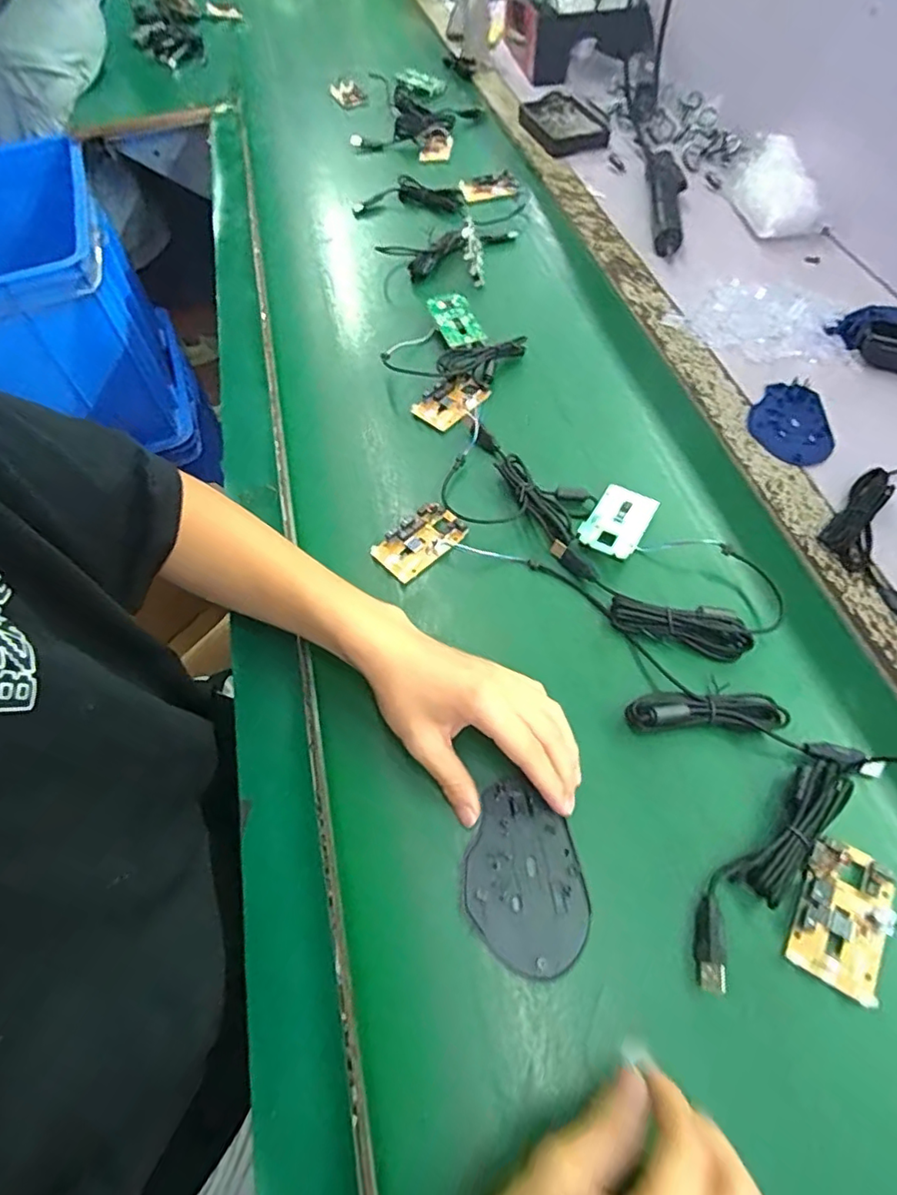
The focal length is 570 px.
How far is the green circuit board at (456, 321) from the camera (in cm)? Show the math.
Edges: (441, 295), (469, 347)
Actual size ≈ 6.7 cm
Size in pixels = √((469 - 441)² + (347 - 295)²) = 59 px
Distance from the camera = focal length · actual size / size in pixels = 570 · 6.7 / 59 = 64.7 cm
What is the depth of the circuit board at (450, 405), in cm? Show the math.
Edges: (424, 424), (476, 382)
Actual size ≈ 6.7 cm
Size in pixels = √((476 - 424)² + (424 - 382)²) = 67 px
Distance from the camera = focal length · actual size / size in pixels = 570 · 6.7 / 67 = 57.0 cm
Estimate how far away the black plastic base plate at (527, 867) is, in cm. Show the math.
Edges: (493, 783), (555, 979)
Actual size ≈ 12.8 cm
Size in pixels = √((555 - 493)² + (979 - 783)²) = 206 px
Distance from the camera = focal length · actual size / size in pixels = 570 · 12.8 / 206 = 35.4 cm
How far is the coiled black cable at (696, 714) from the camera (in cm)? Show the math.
Edges: (624, 712), (787, 713)
Actual size ≈ 11.2 cm
Size in pixels = √((787 - 624)² + (713 - 712)²) = 163 px
Distance from the camera = focal length · actual size / size in pixels = 570 · 11.2 / 163 = 39.2 cm
